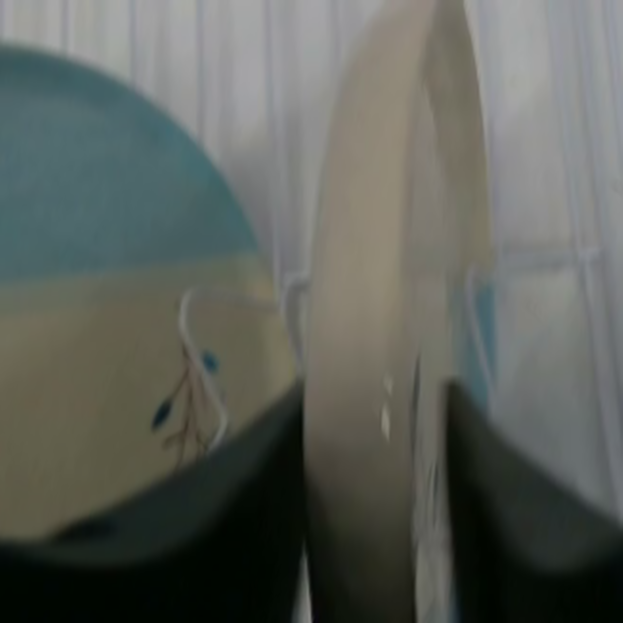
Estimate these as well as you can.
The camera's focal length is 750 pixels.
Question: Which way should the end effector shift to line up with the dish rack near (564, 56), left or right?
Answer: Right

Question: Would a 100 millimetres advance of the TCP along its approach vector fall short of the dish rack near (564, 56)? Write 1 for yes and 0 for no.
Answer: 1

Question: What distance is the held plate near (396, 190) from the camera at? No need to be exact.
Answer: 112 millimetres

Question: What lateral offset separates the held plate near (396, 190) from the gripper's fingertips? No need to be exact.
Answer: 4 millimetres right

